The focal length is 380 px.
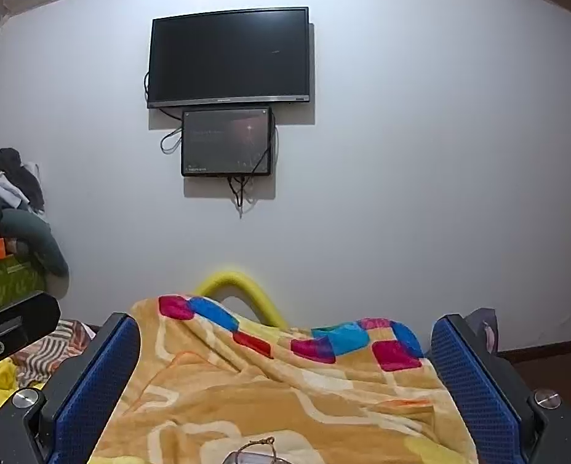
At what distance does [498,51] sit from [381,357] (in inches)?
61.43

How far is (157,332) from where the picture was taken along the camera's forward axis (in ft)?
2.89

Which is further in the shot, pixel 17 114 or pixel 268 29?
pixel 17 114

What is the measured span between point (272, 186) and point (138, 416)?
1240 mm

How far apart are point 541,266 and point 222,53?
6.150 ft

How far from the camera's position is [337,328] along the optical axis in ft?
3.40

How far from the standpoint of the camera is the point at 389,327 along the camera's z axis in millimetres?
985

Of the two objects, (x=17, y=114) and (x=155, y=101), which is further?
(x=17, y=114)

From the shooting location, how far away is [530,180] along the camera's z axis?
158.0cm

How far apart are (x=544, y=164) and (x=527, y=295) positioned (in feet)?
2.22

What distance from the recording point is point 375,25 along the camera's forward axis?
5.034 ft

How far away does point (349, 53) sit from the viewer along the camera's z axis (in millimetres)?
1563

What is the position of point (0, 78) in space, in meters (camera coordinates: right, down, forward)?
(-1.731, -0.911, 1.685)

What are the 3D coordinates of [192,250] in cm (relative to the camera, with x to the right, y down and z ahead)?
(-43.0, 8.6, 173.7)

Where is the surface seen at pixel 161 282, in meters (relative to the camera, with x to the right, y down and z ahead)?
(-0.600, 0.246, 1.770)

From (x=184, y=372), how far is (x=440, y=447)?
52.9 centimetres

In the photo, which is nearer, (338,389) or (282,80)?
(338,389)

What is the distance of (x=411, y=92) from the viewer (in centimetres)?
156.8

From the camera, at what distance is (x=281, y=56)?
4.970 feet

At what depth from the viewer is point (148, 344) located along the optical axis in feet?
2.77

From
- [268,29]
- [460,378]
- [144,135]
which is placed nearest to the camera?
[460,378]

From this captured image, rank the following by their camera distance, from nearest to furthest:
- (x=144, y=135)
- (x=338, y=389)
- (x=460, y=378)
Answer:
(x=460, y=378)
(x=338, y=389)
(x=144, y=135)

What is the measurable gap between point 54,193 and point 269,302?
49.67 inches
